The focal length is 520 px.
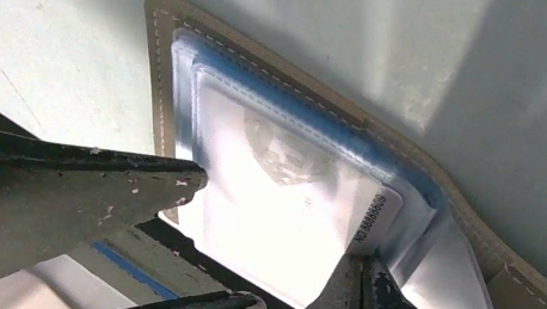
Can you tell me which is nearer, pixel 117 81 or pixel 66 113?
pixel 117 81

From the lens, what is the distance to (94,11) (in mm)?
155

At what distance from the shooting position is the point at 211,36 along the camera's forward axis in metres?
0.124

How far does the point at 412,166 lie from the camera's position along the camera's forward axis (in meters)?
0.108

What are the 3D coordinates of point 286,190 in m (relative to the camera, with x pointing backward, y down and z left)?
(-0.137, 0.010, -0.004)

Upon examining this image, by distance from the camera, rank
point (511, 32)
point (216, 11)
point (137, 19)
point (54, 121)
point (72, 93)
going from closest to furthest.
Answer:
point (511, 32), point (216, 11), point (137, 19), point (72, 93), point (54, 121)

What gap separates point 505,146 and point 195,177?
8.8 cm

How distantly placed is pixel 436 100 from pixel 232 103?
0.162 feet

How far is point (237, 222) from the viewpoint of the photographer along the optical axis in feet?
0.556

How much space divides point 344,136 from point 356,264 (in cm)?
3.6

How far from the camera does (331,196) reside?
128 millimetres

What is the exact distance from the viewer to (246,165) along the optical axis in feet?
0.462

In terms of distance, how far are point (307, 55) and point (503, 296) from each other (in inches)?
2.81

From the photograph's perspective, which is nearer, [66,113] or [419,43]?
[419,43]

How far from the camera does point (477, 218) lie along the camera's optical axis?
0.348ft

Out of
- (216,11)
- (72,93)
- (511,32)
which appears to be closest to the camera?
(511,32)

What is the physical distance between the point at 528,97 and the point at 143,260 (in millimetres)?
235

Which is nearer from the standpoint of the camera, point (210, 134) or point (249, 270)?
point (210, 134)

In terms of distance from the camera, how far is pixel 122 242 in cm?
28.2

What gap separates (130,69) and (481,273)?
0.377 ft

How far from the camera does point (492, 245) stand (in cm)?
10.6

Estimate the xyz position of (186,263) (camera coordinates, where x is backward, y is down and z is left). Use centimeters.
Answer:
(-24.5, 5.1, 3.9)

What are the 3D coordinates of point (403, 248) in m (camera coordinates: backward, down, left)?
(-0.124, 0.023, -0.032)
